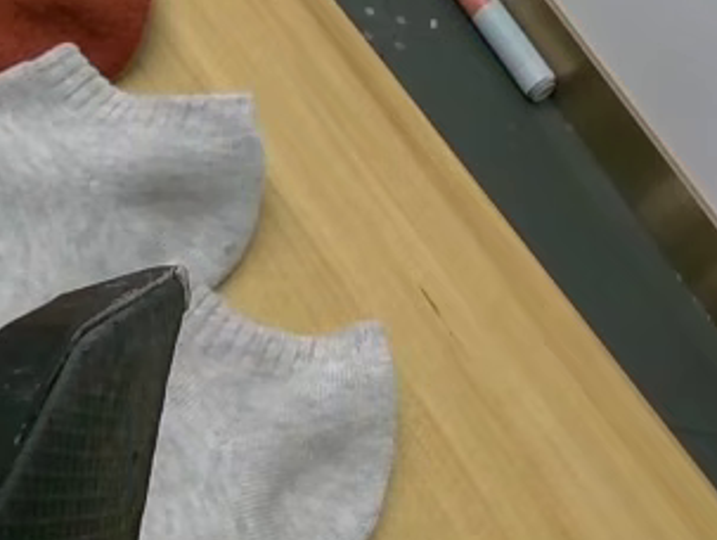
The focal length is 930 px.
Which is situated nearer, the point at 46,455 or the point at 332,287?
the point at 46,455

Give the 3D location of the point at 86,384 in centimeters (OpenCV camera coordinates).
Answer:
(-2.2, 0.9, 7.9)

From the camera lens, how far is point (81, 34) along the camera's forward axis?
296 millimetres

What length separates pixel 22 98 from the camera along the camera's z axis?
0.274m

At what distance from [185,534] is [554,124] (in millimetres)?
1030

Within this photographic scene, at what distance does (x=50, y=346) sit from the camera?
0.257 ft

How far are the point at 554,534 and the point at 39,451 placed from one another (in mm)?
209

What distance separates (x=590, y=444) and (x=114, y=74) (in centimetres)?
18.5

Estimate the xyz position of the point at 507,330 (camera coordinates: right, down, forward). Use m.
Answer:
(0.046, 0.018, 0.283)

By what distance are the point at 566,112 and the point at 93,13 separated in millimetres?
976

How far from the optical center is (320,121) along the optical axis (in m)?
0.305

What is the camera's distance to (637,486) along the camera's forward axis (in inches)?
10.49

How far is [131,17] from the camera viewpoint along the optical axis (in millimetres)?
298

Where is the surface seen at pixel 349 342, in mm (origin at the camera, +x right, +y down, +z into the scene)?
(-3, 20, 264)

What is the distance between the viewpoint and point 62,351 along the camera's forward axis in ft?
0.255

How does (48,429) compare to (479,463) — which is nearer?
(48,429)

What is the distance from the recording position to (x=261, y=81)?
30.6cm

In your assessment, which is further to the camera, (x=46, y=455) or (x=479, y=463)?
(x=479, y=463)

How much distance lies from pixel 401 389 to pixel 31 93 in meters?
0.138

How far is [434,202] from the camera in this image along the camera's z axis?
0.300 meters

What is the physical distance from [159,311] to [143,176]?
0.174 metres
